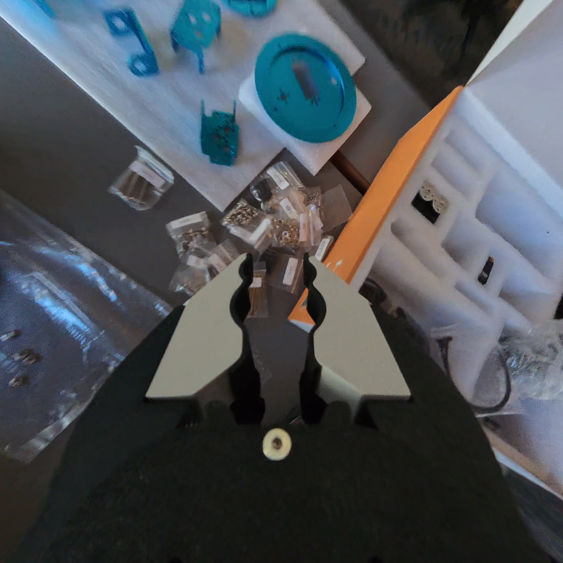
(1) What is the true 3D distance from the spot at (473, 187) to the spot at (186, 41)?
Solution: approximately 329 mm
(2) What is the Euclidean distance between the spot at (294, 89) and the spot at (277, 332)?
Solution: approximately 270 mm
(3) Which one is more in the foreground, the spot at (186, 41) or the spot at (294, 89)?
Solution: the spot at (186, 41)
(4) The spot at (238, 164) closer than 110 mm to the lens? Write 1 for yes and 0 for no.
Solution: 0
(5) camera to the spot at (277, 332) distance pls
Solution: approximately 263 mm
